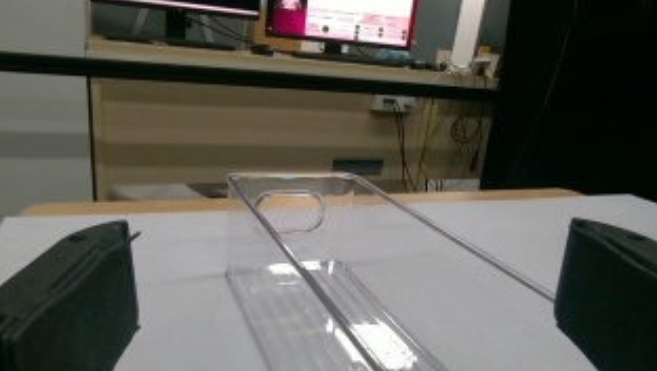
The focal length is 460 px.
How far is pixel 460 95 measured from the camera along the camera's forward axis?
1427mm

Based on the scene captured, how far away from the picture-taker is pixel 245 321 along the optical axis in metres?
0.272

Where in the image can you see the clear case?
(312, 222)

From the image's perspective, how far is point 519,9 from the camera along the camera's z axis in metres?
1.483

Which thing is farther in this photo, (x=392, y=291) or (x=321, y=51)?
(x=321, y=51)

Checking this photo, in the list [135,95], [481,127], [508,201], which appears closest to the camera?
[508,201]

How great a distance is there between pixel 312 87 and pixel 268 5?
774 millimetres

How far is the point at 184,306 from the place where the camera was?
0.279m

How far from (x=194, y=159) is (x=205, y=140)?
73mm

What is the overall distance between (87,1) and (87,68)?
0.529 metres

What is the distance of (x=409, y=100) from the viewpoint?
1.734 meters

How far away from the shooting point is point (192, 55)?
139.0cm

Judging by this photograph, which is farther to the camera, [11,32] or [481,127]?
[481,127]

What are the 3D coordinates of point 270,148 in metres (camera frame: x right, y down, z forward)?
(-0.204, -0.127, 1.590)

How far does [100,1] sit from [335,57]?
87.8 centimetres

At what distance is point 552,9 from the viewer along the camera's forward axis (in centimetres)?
147.9

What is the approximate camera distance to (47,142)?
1253 millimetres

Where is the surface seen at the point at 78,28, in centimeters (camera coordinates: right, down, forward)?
(-67.6, -42.5, 120.7)
